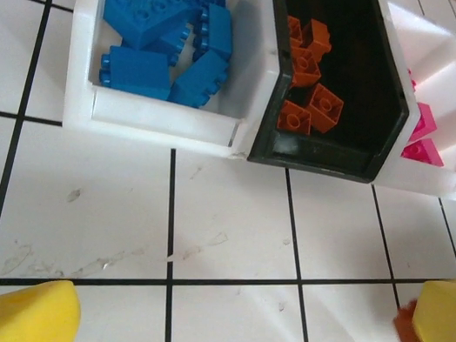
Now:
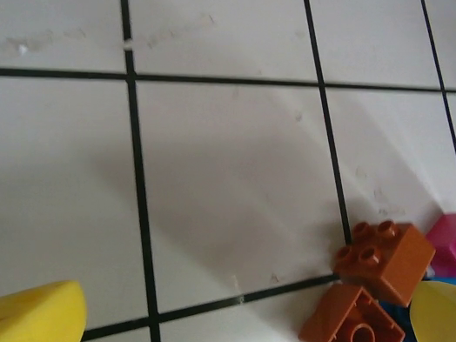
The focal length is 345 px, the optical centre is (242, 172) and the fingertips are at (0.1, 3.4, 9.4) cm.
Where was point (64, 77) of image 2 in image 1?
[127, 284]
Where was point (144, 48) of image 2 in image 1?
[180, 260]
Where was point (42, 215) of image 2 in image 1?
out of view
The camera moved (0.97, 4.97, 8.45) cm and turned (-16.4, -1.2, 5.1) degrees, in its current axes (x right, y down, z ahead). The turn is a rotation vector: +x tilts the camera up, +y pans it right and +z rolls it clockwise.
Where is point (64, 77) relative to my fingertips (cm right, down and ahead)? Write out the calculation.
Match in image 1: (127, 284)
Lens distortion: small
Corrected for the turn = (127, 284) rotated by (16.4, 1.2, -5.1) degrees = (146, 190)
Parallax in y = 190 - 77 = 113 px
Pixels from centre = 190 - 172 = 18 px
Depth = (focal length * move down - pixels from centre * move ahead) / parallax = (345 * 4.97 - 18 * 8.45) / 113 = (1714.65 - 152.1) / 113 = 1562.55 / 113 = 13.8 cm
Right of the camera = (x - centre x) * depth / focal length = (64 - 242) * 13.8 / 345 = -7.1 cm
Down from the camera = (y - centre y) * depth / focal length = (77 - 172) * 13.8 / 345 = -3.8 cm
Offset = (right, down, depth) - fingertips = (-7.1, -3.8, 13.8) - (0.1, 3.4, 9.4) = (-7.2, -7.2, 4.4) cm
Between the fingers? no
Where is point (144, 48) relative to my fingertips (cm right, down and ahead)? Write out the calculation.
Match in image 1: (180, 260)
Lens distortion: small
Corrected for the turn = (180, 260) rotated by (16.4, 1.2, -5.1) degrees = (193, 164)
Parallax in y = 164 - 48 = 116 px
Pixels from centre = 164 - 172 = -8 px
Depth = (focal length * move down - pixels from centre * move ahead) / parallax = (345 * 4.97 - (-8) * 8.45) / 116 = (1714.65 - (-67.6)) / 116 = 1782.25 / 116 = 15.4 cm
Right of the camera = (x - centre x) * depth / focal length = (144 - 242) * 15.4 / 345 = -4.4 cm
Down from the camera = (y - centre y) * depth / focal length = (48 - 172) * 15.4 / 345 = -5.5 cm
Offset = (right, down, depth) - fingertips = (-4.4, -5.5, 15.4) - (0.1, 3.4, 9.4) = (-4.5, -8.9, 6.0) cm
Between the fingers? no
